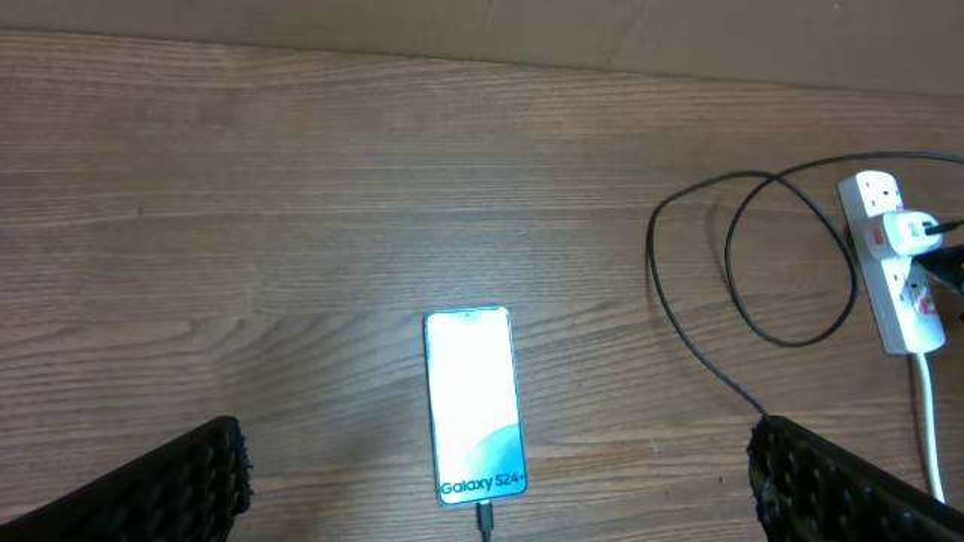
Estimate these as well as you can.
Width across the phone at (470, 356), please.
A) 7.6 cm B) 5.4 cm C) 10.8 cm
A)
